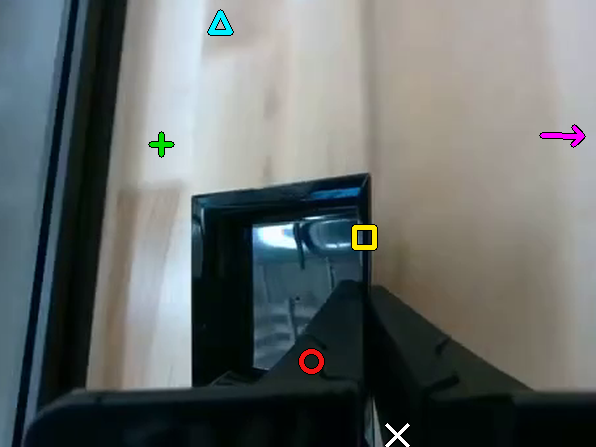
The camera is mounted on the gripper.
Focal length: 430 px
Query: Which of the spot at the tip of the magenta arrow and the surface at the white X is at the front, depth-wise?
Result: The surface at the white X.
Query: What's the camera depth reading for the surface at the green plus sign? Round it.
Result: 19 centimetres.
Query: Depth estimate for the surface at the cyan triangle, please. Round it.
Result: 18 centimetres.
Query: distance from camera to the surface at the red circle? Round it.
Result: 7 centimetres.
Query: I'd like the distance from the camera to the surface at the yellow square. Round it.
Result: 11 centimetres.
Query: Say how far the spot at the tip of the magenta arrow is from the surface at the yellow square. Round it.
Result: 6 centimetres.
